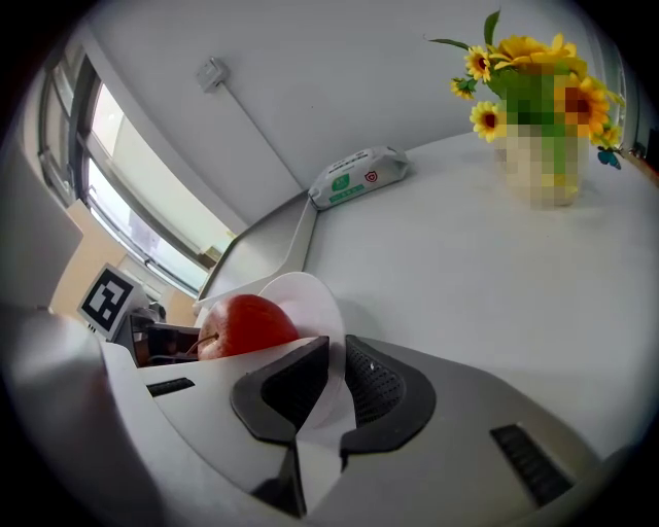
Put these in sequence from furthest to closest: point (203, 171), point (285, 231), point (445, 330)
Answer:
point (203, 171), point (285, 231), point (445, 330)

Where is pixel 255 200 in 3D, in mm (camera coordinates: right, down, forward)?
(-308, -237, 540)

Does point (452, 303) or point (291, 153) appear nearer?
point (452, 303)

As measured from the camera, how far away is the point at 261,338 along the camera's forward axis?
0.354ft

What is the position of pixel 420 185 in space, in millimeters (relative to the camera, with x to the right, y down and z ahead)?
(132, -117, 209)

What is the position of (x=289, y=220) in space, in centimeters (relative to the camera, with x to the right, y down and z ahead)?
(-10.5, -9.3, 34.2)

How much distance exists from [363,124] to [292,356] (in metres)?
0.56

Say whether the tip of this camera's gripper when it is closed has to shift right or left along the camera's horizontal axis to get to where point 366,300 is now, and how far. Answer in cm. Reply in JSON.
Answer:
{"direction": "right", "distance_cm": 3.7}

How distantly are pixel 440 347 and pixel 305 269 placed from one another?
188 millimetres

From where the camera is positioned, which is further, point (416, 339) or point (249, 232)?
point (249, 232)

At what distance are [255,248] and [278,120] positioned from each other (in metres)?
0.39

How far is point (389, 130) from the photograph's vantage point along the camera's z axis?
0.38m

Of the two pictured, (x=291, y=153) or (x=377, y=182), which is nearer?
(x=377, y=182)

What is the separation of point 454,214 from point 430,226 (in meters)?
0.03

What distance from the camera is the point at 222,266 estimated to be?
1.454ft

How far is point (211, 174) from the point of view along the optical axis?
44.1 cm

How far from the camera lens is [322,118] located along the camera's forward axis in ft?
1.18

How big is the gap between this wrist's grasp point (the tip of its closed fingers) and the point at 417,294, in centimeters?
8.4

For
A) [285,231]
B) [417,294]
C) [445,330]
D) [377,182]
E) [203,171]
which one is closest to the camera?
[445,330]

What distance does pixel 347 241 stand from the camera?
216mm

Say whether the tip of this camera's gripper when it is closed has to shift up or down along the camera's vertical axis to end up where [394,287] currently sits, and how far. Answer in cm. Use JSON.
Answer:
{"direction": "up", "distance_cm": 2.8}

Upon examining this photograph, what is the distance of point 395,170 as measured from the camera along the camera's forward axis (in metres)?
0.23

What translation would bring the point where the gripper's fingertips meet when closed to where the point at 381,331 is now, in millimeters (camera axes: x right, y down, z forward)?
(46, 7, 16)

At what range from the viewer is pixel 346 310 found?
0.15 m

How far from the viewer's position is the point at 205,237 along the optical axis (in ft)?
3.60

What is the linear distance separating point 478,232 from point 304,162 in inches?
19.96

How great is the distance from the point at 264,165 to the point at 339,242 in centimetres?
44.6
